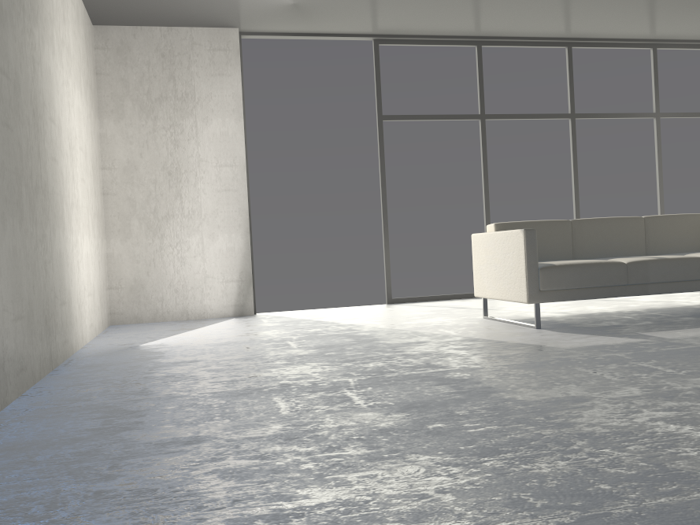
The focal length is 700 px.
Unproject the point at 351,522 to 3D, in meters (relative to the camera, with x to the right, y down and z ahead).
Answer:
(0.00, 0.49, 1.32)

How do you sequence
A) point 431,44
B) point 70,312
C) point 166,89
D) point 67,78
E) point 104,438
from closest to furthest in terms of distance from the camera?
point 104,438, point 70,312, point 67,78, point 166,89, point 431,44

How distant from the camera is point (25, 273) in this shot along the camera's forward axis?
9.88 ft

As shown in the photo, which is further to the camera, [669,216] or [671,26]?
[671,26]

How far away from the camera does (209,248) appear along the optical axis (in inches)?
236

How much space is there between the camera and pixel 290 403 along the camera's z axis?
2404 mm

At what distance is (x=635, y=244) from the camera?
16.1ft

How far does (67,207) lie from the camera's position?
13.5 ft

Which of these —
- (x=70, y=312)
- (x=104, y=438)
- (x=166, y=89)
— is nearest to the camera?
(x=104, y=438)

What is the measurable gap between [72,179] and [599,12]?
182 inches

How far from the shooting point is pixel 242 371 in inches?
123

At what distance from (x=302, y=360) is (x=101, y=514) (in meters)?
1.94

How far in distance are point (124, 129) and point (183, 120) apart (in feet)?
1.61

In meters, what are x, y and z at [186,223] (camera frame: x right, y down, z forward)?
(-1.40, -0.34, 5.96)

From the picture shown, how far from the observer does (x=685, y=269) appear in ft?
14.0

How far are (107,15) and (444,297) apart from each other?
12.5ft

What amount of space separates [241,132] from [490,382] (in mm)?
4092

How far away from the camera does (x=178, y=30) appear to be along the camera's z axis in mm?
5941

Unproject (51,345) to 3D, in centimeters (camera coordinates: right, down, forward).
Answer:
(-148, 41, 347)

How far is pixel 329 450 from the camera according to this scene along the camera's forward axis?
5.92 feet

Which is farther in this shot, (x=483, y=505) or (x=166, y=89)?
(x=166, y=89)

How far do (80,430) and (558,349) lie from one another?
2.14 metres

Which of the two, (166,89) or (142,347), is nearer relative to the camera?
(142,347)
